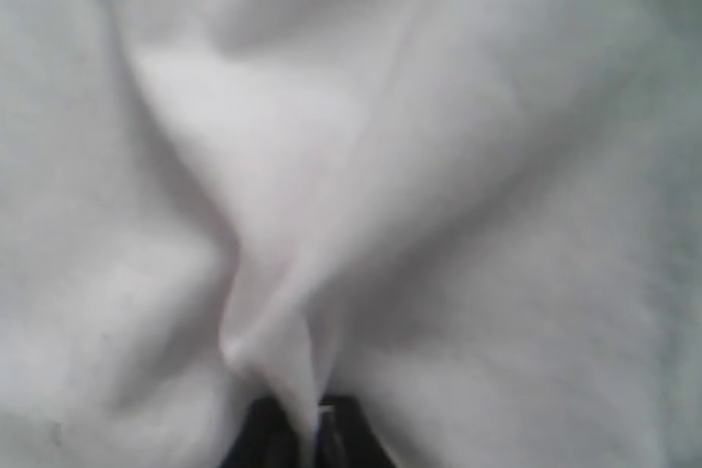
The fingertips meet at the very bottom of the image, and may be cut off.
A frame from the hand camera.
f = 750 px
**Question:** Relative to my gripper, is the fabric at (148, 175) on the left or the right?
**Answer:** Left

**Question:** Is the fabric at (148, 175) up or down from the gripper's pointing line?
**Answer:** Up

